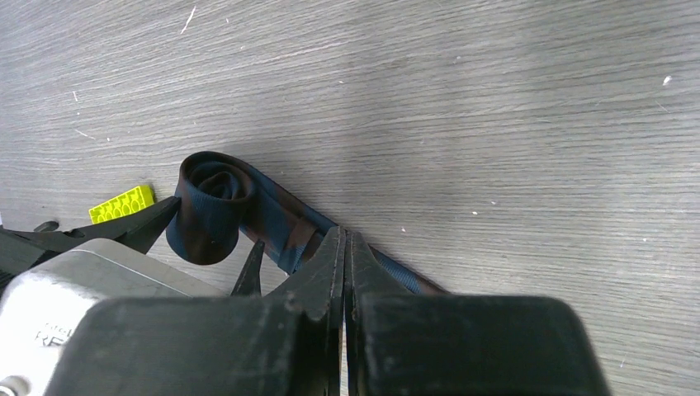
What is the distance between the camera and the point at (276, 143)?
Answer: 26.1 cm.
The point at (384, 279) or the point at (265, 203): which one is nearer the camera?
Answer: The point at (384, 279).
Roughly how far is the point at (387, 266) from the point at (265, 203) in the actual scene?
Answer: 9.9 cm.
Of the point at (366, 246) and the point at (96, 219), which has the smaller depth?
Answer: The point at (366, 246).
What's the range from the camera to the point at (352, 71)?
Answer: 22.6 cm.
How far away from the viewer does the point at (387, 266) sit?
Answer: 23.0 cm.
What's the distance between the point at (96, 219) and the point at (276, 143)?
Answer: 24.1 cm.
